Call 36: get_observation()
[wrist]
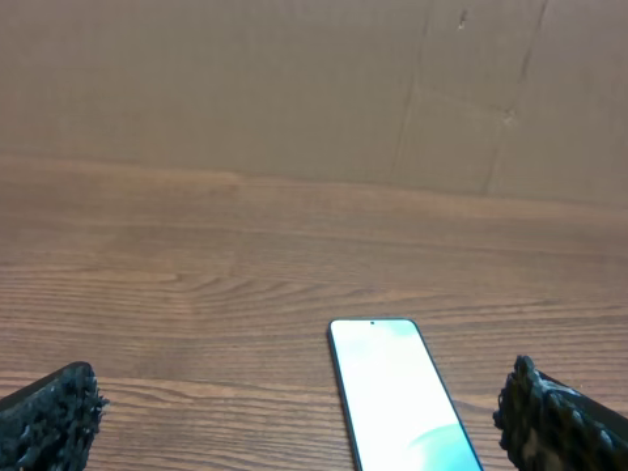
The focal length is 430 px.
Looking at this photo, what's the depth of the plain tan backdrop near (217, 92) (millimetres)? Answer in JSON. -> {"value_mm": 540}
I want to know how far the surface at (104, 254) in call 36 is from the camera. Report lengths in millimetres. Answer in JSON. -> {"value_mm": 411}
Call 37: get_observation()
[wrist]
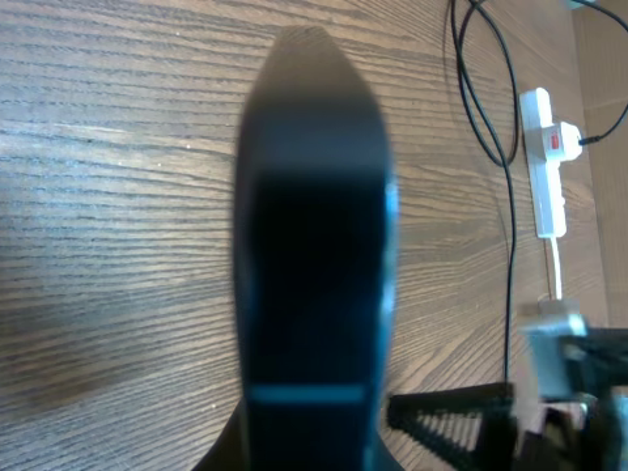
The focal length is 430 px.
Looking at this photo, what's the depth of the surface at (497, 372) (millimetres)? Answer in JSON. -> {"value_mm": 459}
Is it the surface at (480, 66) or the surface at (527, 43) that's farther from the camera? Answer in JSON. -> {"value": "surface at (527, 43)"}
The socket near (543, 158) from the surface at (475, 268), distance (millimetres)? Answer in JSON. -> {"value_mm": 237}
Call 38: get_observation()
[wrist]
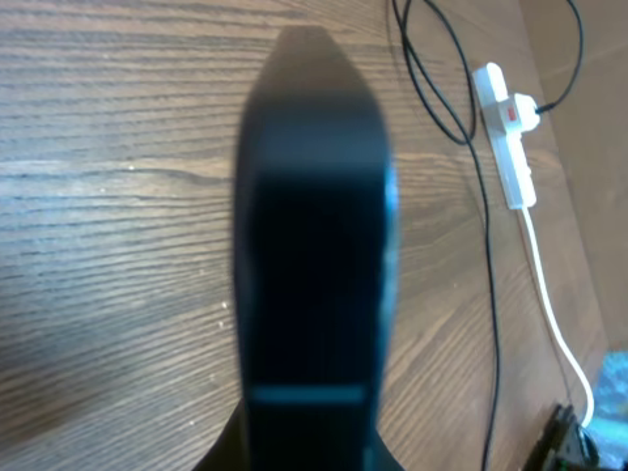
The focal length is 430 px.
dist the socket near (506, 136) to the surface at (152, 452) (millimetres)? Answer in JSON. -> {"value_mm": 571}
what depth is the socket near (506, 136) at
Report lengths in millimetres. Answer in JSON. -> {"value_mm": 587}
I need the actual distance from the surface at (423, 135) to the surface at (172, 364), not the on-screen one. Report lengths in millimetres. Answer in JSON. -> {"value_mm": 351}
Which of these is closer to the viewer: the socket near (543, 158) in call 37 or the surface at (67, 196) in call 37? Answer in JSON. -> {"value": "surface at (67, 196) in call 37"}
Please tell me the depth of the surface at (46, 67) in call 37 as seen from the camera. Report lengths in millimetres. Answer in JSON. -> {"value_mm": 170}
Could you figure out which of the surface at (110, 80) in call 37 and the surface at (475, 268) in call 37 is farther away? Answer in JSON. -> {"value": "surface at (475, 268) in call 37"}
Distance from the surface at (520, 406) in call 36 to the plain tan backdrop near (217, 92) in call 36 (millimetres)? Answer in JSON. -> {"value_mm": 525}
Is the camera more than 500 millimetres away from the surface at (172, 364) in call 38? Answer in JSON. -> {"value": false}
